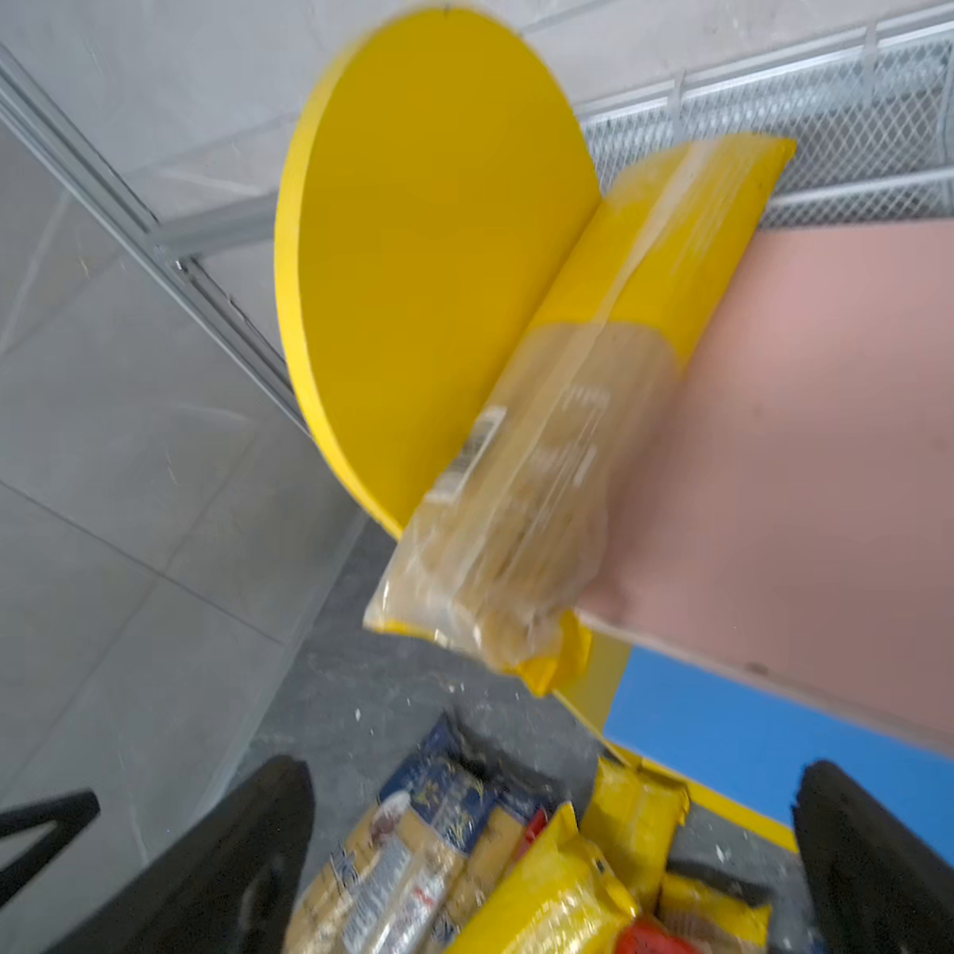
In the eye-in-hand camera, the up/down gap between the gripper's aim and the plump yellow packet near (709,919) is 392 mm down.
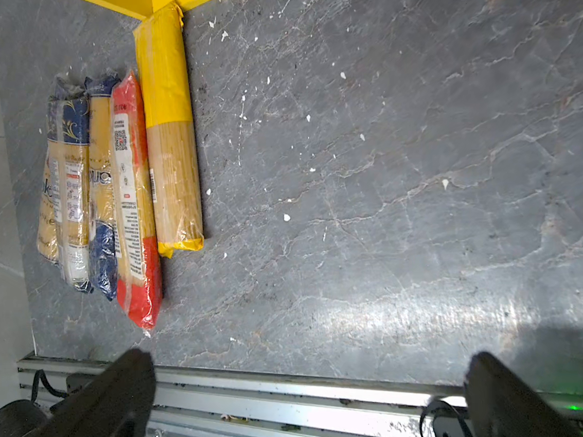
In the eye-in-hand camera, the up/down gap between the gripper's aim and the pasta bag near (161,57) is 15 mm up.
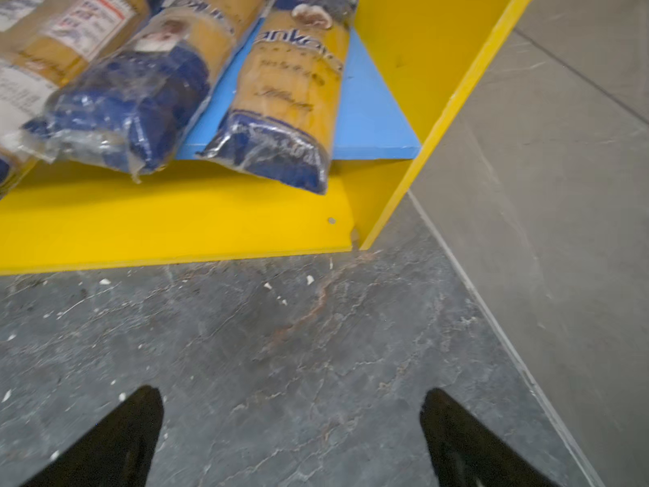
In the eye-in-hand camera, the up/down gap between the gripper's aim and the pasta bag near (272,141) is 67 mm up.
